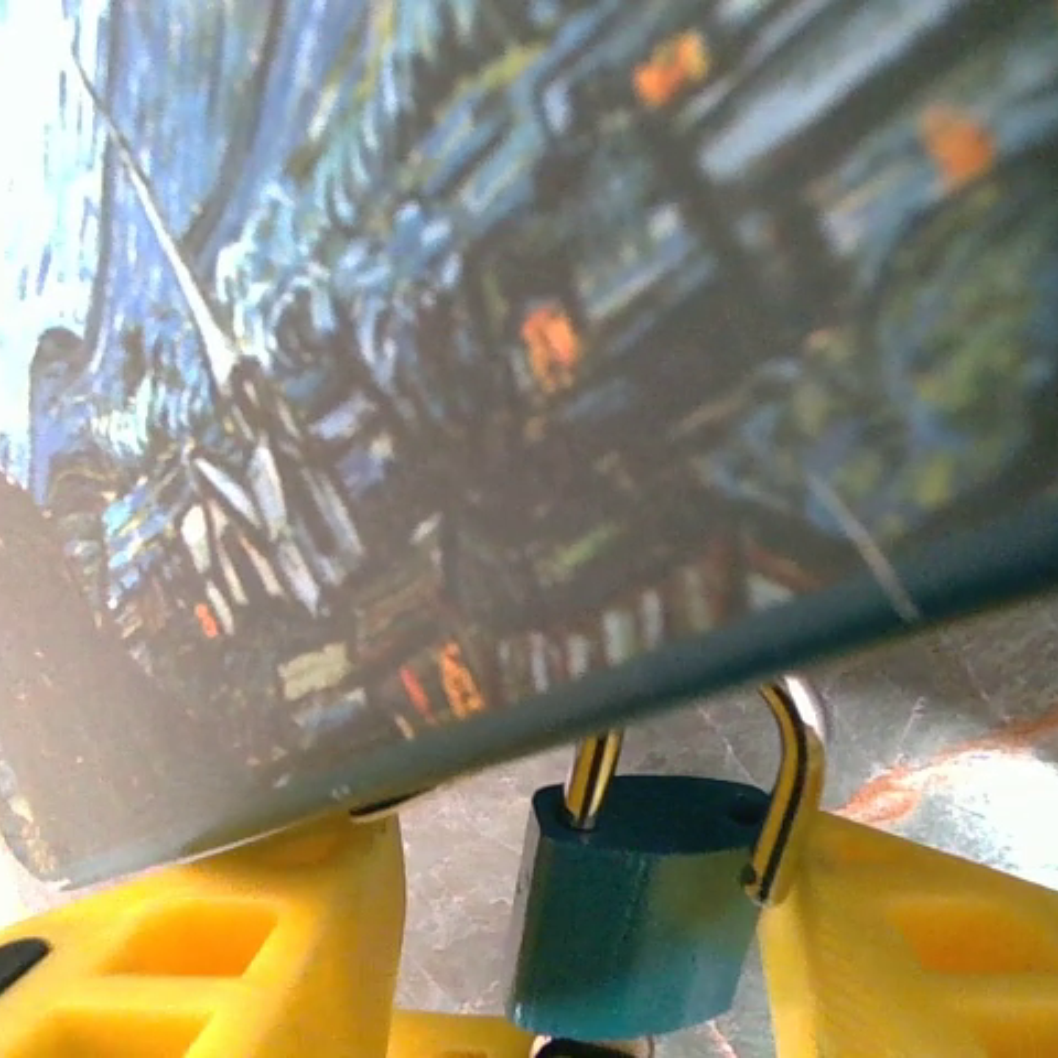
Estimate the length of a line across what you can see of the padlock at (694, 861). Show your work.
True size ≈ 2.5 cm
Edges: (527, 831), (789, 878)
Apparent size = √((789 - 527)² + (878 - 831)²) = 266 px
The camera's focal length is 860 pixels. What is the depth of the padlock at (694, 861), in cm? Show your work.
Depth = focal length × true size / apparent size = 860 × 2.5 / 266 = 8.1 cm
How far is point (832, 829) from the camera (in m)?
0.082
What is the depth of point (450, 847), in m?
0.181
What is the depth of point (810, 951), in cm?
7.0
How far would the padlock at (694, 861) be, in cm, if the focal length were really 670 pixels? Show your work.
Depth = focal length × true size / apparent size = 670 × 2.5 / 266 = 6.3 cm
